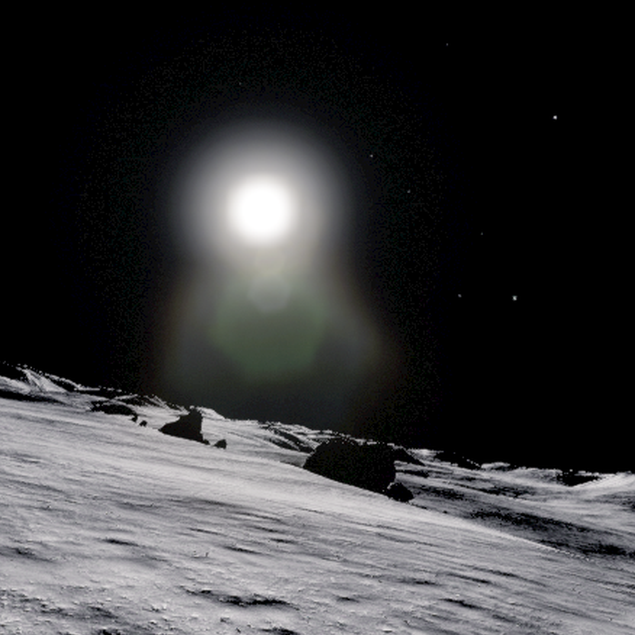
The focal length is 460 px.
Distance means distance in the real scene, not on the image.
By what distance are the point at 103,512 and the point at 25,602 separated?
6.25m

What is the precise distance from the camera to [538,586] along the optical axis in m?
11.7

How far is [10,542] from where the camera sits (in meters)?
6.73

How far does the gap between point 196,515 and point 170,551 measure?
15.0 ft

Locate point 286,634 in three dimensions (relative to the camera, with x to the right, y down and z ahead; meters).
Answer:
(-0.40, 3.47, 5.42)

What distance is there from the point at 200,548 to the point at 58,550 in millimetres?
2624

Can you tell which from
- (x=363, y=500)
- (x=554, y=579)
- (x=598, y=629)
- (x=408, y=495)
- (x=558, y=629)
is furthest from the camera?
(x=408, y=495)

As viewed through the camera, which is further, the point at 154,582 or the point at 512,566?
the point at 512,566

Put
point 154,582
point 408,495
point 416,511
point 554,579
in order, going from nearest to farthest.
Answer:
point 154,582 → point 554,579 → point 416,511 → point 408,495

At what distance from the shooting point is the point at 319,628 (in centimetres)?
581

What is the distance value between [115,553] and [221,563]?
1710 millimetres

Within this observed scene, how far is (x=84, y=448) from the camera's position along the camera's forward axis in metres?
33.4

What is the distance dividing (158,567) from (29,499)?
568 cm

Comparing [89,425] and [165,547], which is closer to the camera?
[165,547]

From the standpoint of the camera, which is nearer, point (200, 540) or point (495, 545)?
point (200, 540)

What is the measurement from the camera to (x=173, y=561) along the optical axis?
7.42m

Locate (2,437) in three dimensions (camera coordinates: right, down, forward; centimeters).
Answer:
(-2150, 819, 3011)

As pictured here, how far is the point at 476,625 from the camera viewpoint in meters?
7.36

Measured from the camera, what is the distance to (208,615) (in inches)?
215

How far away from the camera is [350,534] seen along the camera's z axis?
1415 centimetres

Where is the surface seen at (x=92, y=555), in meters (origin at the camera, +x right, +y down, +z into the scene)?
(-3.38, 3.53, 6.88)

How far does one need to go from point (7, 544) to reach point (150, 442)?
52651 mm

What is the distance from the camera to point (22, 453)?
22.9 metres
